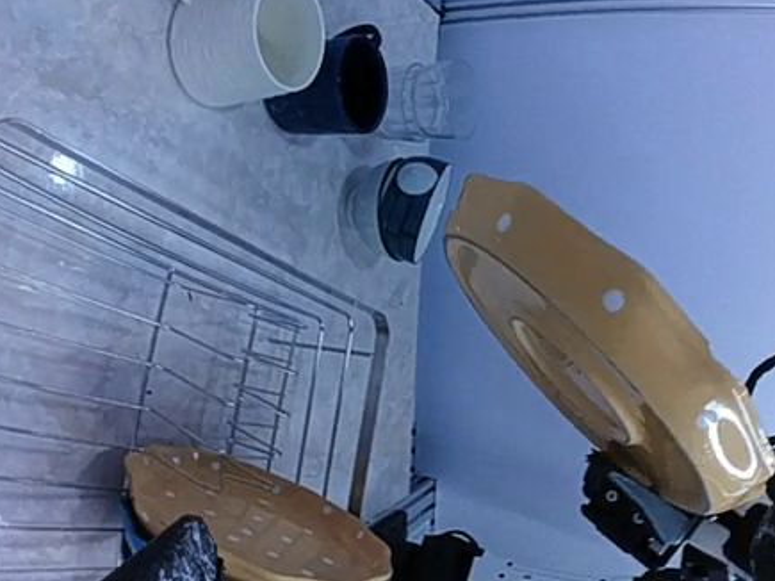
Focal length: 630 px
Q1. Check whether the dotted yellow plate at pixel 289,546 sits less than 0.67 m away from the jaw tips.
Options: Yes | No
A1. Yes

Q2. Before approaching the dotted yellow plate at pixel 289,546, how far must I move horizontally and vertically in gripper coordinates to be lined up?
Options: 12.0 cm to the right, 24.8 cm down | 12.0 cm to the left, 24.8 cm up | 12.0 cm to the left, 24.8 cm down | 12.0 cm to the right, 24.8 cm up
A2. 12.0 cm to the left, 24.8 cm down

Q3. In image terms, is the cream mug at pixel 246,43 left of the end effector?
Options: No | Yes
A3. Yes

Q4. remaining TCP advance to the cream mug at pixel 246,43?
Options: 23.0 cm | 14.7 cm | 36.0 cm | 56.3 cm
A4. 36.0 cm

